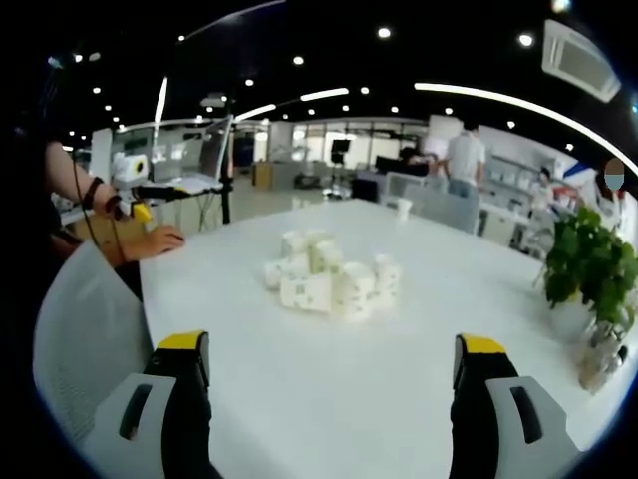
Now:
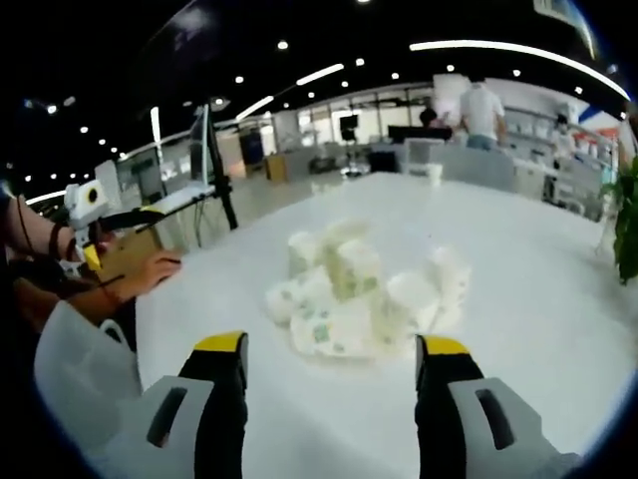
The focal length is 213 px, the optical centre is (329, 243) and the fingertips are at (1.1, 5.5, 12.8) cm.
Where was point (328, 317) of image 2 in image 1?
[306, 281]
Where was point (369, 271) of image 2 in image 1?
[334, 262]
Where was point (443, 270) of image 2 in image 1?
[380, 266]
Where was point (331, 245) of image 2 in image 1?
[312, 243]
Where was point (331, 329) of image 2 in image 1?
[306, 288]
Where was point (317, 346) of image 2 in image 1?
[296, 298]
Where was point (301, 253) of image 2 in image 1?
[291, 244]
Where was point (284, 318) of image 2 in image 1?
[276, 282]
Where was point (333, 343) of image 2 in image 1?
[307, 297]
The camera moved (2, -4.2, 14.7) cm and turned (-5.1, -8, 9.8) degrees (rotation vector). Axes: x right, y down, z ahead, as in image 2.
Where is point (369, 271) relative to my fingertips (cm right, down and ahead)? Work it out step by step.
Same point in image 1: (334, 262)
Lens distortion: small
With the camera's turn undone = (334, 262) rotated by (5.1, 8, -9.8) degrees = (365, 239)
Shift in y = 239 - 271 = -32 px
Pixels from centre = 239 - 243 = -4 px
Depth = (focal length × move down - pixels from centre × move ahead) / shift = (213 × (-4.2) - (-4) × 14.7) / (-32) = (-894.6 - (-58.8)) / (-32) = -835.8 / (-32) = 26.1 cm
Right of the camera ≈ 5.0 cm
Down from the camera ≈ 3.6 cm
From the fingertips = (right, down, depth) - fingertips = (5.0, 3.6, 26.1) - (1.1, 5.5, 12.8) = (3.9, -1.9, 13.3) cm
Would the fingertips close on that exact spot? no
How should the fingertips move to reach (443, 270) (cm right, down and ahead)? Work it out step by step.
Same point in image 1: (380, 266)
Lens distortion: too large to triangulate
Depth by eye ≈ 21.0 cm
Right of the camera ≈ 12.5 cm
Down from the camera ≈ 3.0 cm
From the fingertips = (right, down, depth) - fingertips = (12.5, 3.0, 21.0) - (1.1, 5.5, 12.8) = (11.4, -2.5, 8.2) cm
Would the fingertips close on that exact spot? no
